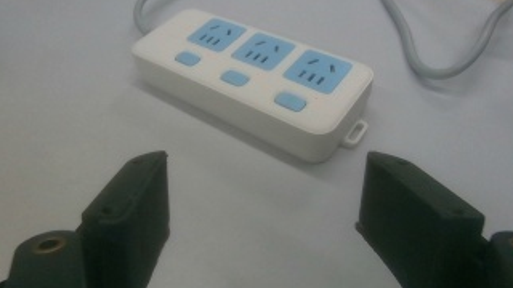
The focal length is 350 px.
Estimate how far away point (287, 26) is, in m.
0.312
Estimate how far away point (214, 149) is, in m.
0.230
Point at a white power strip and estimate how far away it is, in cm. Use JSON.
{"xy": [284, 90], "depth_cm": 21.6}
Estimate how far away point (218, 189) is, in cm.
21.0
